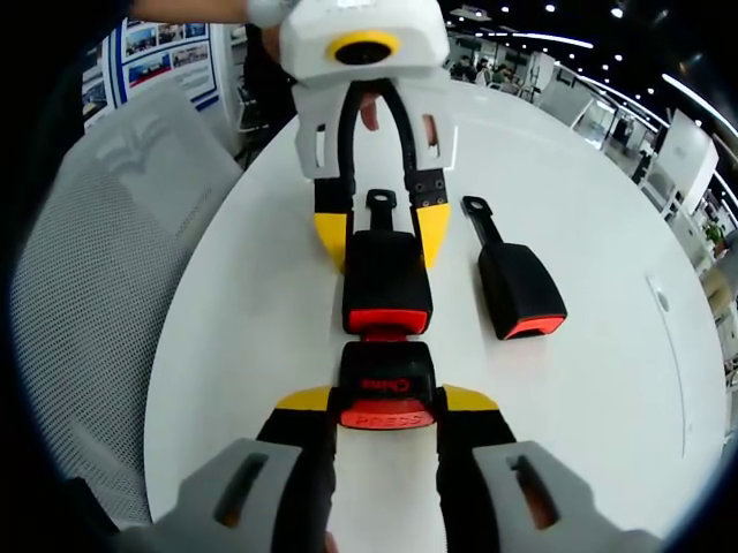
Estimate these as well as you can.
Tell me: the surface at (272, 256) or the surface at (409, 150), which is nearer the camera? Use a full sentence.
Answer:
In this photo, of the surface at (272, 256) and the surface at (409, 150), the one closer to the camera is the surface at (409, 150).
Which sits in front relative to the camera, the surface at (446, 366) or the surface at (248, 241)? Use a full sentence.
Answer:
Comparing how far the surface at (446, 366) and the surface at (248, 241) are from the camera, the nearer is the surface at (446, 366).
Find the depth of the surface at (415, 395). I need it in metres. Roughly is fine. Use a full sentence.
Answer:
The distance between the camera and the surface at (415, 395) comes out to 0.11m.
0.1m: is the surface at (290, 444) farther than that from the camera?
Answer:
No.
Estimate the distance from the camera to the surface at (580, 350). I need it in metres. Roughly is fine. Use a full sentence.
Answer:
The picture puts the surface at (580, 350) at a depth of 0.14m.
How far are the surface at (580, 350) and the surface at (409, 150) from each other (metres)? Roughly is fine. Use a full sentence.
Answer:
The vector from the surface at (580, 350) to the surface at (409, 150) has a length of 0.20m.
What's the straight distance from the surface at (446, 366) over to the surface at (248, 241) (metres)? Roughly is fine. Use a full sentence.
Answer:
Taking depth into account, the surface at (446, 366) and the surface at (248, 241) are 0.19m apart.
